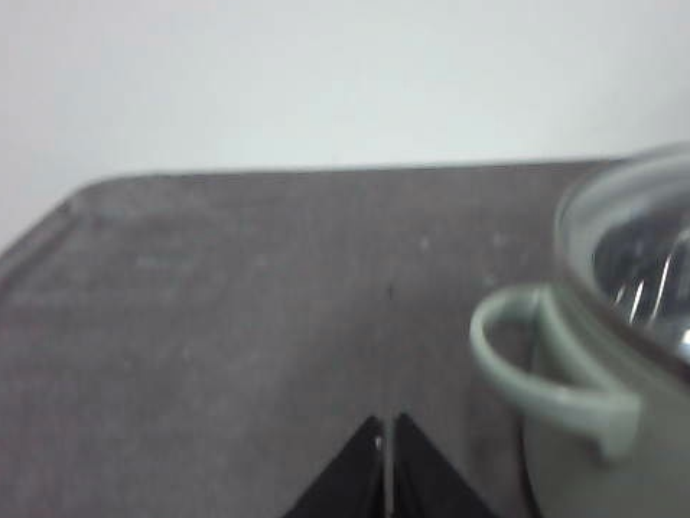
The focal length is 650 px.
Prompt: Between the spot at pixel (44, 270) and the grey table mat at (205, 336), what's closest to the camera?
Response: grey table mat at (205, 336)

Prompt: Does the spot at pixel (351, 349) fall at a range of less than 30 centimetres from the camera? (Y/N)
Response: N.

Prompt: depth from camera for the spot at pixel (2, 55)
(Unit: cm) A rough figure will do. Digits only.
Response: 73

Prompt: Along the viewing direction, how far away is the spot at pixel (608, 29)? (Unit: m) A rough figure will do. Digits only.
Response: 0.68

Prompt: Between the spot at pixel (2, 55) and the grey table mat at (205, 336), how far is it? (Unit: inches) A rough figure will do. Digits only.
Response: 18

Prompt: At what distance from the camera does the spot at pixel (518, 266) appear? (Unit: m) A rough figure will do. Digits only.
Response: 0.53

